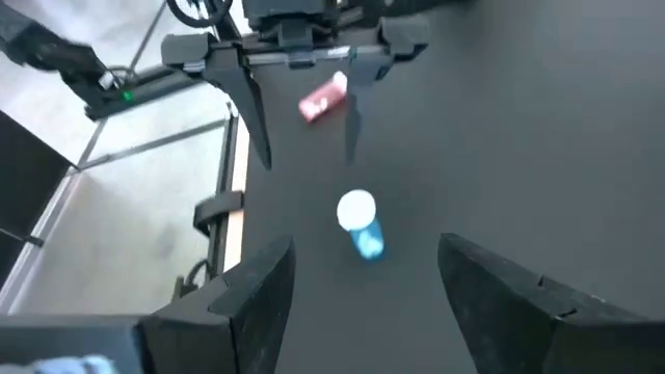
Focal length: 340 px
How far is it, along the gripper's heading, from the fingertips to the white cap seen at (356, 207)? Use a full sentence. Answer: Moving straight along its axis, the tool tip reaches the level of the white cap seen at (356, 207) after 12.1 centimetres.
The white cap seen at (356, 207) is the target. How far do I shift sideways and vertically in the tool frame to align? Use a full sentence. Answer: To line the gripper up with the white cap seen at (356, 207) in its own frame, it should move 0.5 centimetres right and 3.9 centimetres down.
